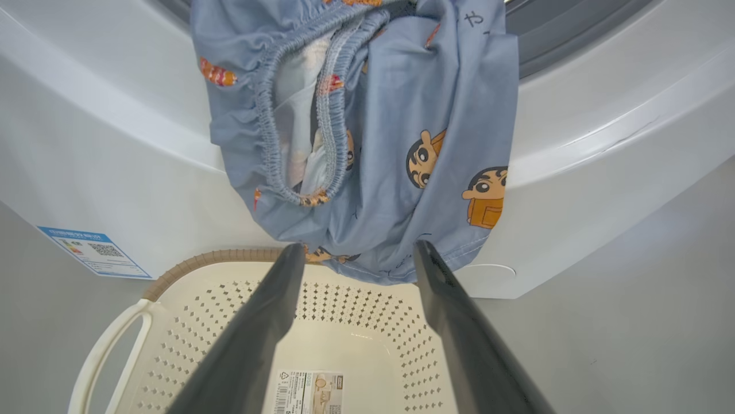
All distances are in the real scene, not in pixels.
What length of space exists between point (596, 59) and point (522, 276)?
0.293 metres

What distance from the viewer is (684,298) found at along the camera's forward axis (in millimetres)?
513

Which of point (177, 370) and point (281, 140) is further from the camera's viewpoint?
point (177, 370)

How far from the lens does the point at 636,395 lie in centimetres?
38.5

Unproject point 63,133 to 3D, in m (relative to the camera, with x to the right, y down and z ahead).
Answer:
(-0.192, -0.043, 0.170)

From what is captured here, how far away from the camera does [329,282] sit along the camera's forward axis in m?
0.324

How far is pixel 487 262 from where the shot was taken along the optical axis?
1.133 feet

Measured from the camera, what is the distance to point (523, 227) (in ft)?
0.930

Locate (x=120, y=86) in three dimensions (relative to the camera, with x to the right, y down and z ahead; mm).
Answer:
(-146, -68, 162)

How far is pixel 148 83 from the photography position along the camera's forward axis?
0.163 metres

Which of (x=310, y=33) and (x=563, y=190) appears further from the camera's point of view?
(x=563, y=190)

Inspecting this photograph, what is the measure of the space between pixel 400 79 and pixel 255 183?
106 millimetres

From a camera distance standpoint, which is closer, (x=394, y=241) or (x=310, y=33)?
(x=310, y=33)

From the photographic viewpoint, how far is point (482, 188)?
0.634 feet

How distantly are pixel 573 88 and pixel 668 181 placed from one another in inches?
5.63

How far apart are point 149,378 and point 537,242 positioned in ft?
1.322

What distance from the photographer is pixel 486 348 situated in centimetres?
6.2

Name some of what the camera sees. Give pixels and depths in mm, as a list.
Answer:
- blue sticker (95, 251): 292 mm
- paper label (309, 393): 332 mm
